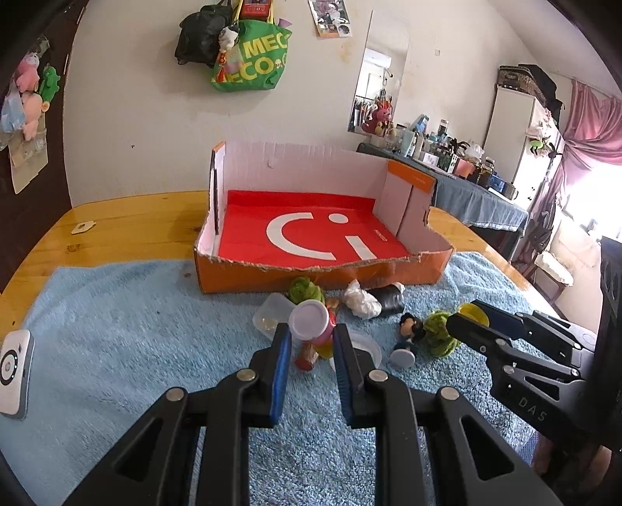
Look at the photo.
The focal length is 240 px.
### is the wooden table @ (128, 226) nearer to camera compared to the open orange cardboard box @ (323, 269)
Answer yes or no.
no

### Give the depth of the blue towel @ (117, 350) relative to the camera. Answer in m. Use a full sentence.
The picture puts the blue towel @ (117, 350) at a depth of 0.137 meters.

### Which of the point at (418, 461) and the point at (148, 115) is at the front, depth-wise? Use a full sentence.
Measured from the camera, the closer of the point at (418, 461) and the point at (148, 115) is the point at (418, 461).

